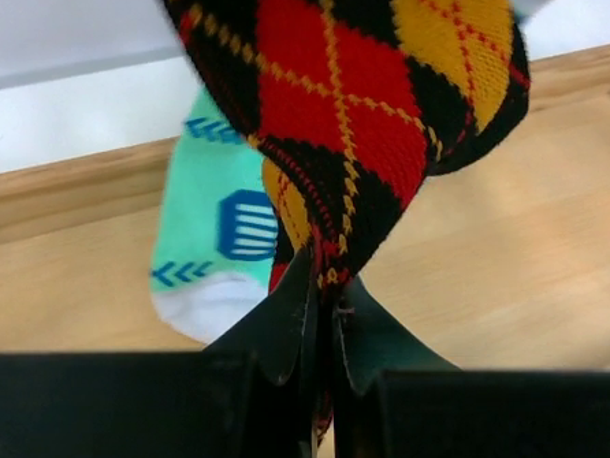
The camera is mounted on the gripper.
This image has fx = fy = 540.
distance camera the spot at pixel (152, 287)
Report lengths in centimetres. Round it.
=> Roughly 30 centimetres.
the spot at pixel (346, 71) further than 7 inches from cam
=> No.
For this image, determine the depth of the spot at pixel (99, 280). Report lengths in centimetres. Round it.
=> Roughly 33 centimetres.
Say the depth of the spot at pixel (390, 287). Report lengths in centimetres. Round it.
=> Roughly 34 centimetres.
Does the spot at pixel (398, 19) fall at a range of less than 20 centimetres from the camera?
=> Yes.
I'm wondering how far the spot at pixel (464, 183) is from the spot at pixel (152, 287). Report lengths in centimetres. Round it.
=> Roughly 23 centimetres.
